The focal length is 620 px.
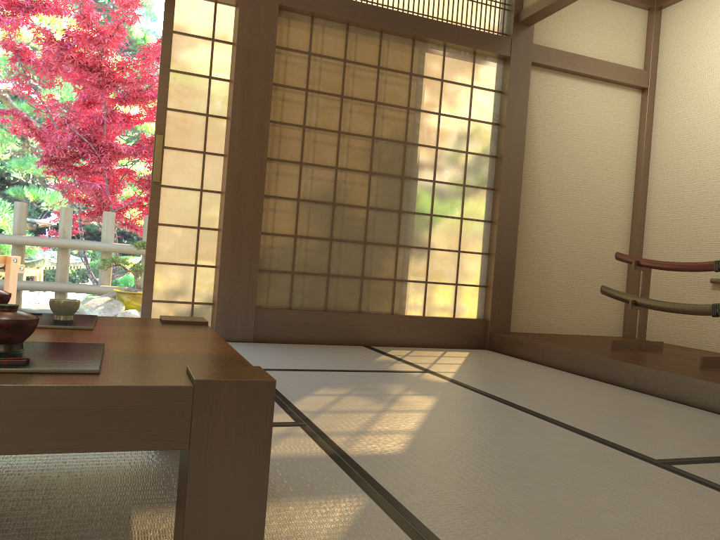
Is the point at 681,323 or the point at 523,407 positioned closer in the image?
the point at 523,407

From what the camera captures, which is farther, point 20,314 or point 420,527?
point 420,527

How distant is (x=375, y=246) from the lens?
4472 mm

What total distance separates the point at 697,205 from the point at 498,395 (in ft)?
9.47

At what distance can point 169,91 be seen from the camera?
4045 millimetres

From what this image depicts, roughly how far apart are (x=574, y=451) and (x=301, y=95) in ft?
10.0

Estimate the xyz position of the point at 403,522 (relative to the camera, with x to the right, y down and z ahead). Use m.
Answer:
(0.09, 0.55, 1.35)

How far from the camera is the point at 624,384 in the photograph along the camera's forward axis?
3458 millimetres

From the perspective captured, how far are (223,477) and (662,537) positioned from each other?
3.29ft

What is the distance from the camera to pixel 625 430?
2381 mm

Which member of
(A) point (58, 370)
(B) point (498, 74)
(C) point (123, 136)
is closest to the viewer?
(A) point (58, 370)

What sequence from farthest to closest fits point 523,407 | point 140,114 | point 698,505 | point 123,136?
point 123,136, point 140,114, point 523,407, point 698,505

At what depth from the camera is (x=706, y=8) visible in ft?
15.8

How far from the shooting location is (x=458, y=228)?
471 centimetres

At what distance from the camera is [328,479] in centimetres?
158

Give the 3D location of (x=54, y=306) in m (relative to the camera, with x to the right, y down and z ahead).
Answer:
(-0.78, 0.09, 1.60)

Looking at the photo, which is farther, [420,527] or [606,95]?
[606,95]

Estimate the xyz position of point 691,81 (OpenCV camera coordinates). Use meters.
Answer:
(2.60, -1.48, 4.89)

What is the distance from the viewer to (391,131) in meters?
4.49

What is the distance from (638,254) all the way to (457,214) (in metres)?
1.70

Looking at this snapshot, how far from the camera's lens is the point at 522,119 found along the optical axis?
15.6 feet

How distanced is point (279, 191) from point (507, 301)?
192 centimetres

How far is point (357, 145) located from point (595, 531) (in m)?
3.39
